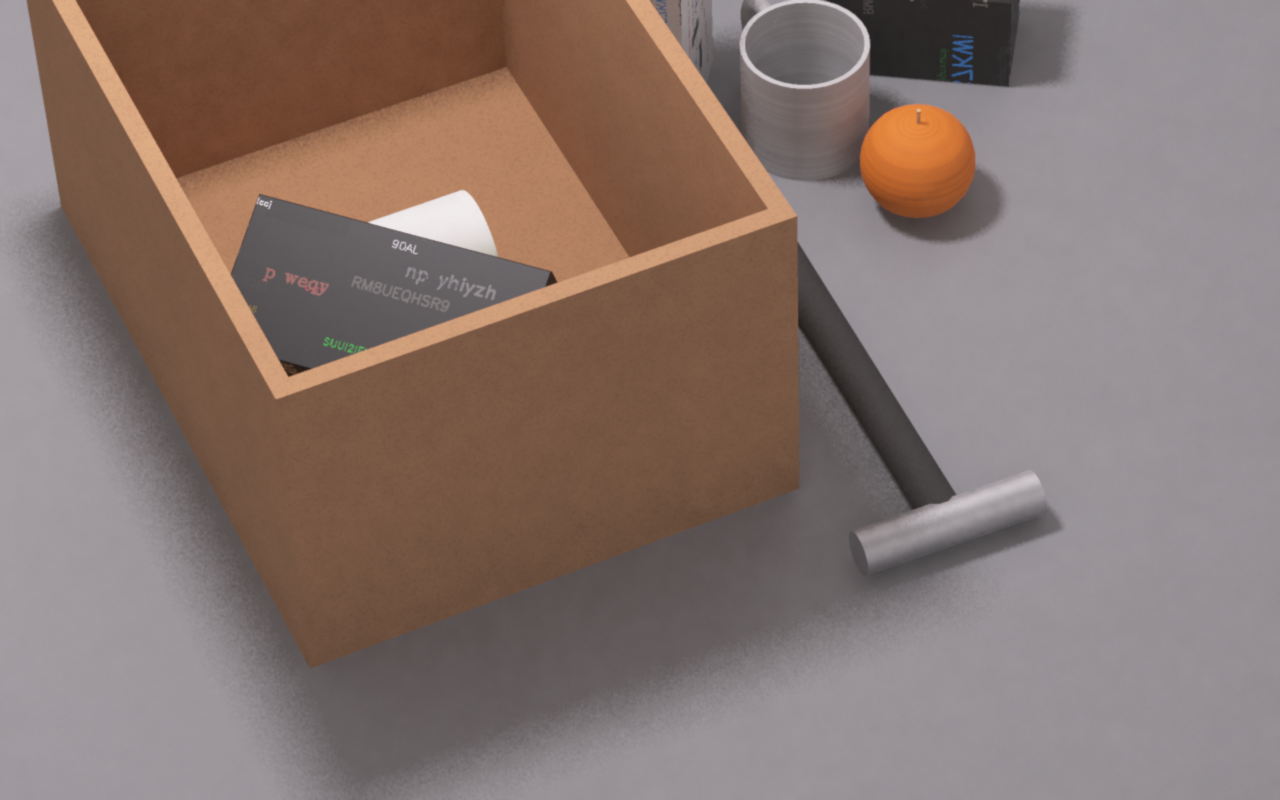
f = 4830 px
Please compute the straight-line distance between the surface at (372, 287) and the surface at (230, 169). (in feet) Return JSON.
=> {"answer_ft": 0.8}
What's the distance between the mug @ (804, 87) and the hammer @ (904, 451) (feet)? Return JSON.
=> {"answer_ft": 0.8}
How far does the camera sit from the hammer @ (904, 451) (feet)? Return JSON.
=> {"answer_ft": 8.9}
